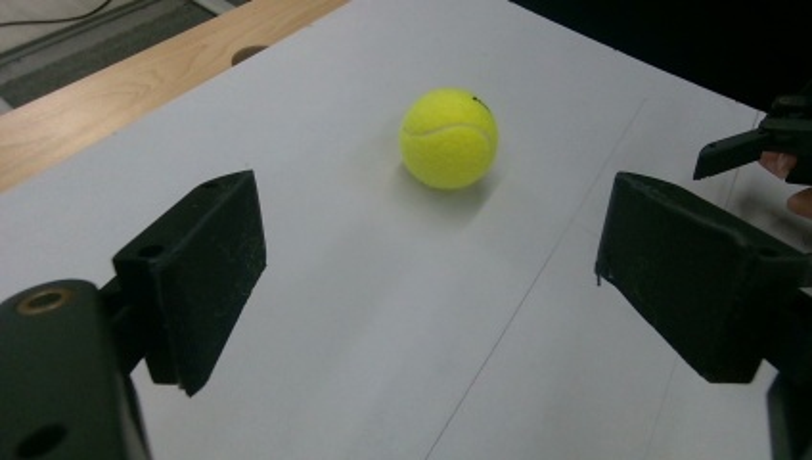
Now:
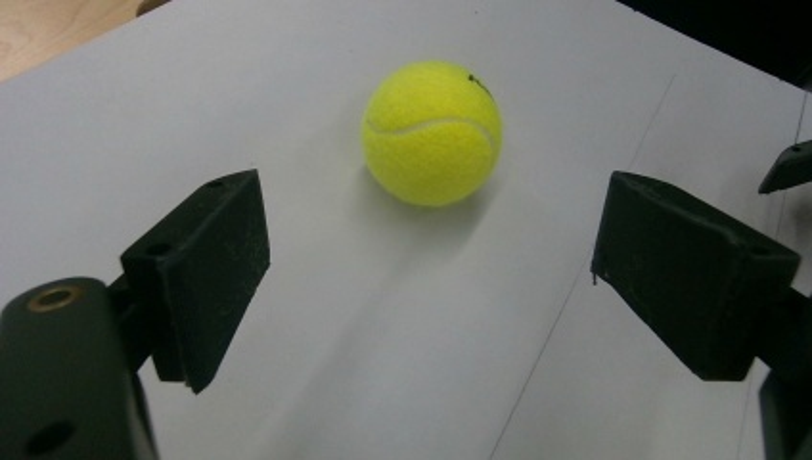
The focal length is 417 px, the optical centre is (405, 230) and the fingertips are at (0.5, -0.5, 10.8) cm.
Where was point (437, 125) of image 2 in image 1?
[451, 129]
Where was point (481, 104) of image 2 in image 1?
[481, 115]
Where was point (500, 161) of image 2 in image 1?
[499, 156]
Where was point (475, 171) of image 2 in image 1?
[479, 161]
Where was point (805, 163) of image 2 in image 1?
[721, 154]
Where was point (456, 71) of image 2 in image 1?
[464, 93]
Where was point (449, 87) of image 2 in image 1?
[459, 103]
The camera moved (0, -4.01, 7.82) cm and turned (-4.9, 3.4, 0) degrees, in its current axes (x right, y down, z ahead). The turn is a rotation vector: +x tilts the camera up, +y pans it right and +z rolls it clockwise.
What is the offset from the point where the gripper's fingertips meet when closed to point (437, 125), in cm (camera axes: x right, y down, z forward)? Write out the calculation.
Match in image 1: (451, 129)
Lens distortion: small
Without the rotation = (451, 129) rotated by (4.9, -3.4, 0) degrees = (427, 91)
Parallax in y = 91 − 125 = -34 px
Pixels from centre = 91 − 230 = -139 px
Depth = (focal length × move down − pixels from centre × move ahead) / parallax = (417 × (-4.01) − (-139) × 7.82) / (-34) = (-1672.17 − (-1086.98)) / (-34) = -585.19 / (-34) = 17.2 cm
Right of the camera = (x − centre x) × depth / focal length = (437 − 405) × 17.2 / 417 = 1.3 cm
Down from the camera = (y − centre y) × depth / focal length = (125 − 230) × 17.2 / 417 = -4.3 cm
Offset = (right, down, depth) − fingertips = (1.3, -4.3, 17.2) − (0.5, -0.5, 10.8) = (0.8, -3.8, 6.4) cm
Between the fingers? no
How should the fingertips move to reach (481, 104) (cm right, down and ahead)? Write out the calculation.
Match in image 1: (481, 115)
Lens distortion: small
Without the rotation = (481, 115) rotated by (4.9, -3.4, 0) degrees = (457, 77)
Parallax in y = 77 − 104 = -27 px
Pixels from centre = 77 − 230 = -153 px
Depth = (focal length × move down − pixels from centre × move ahead) / parallax = (417 × (-4.01) − (-153) × 7.82) / (-27) = (-1672.17 − (-1196.46)) / (-27) = -475.71 / (-27) = 17.6 cm
Right of the camera = (x − centre x) × depth / focal length = (481 − 405) × 17.6 / 417 = 3.2 cm
Down from the camera = (y − centre y) × depth / focal length = (104 − 230) × 17.6 / 417 = -5.3 cm
Offset = (right, down, depth) − fingertips = (3.2, -5.3, 17.6) − (0.5, -0.5, 10.8) = (2.7, -4.8, 6.8) cm
Between the fingers? no
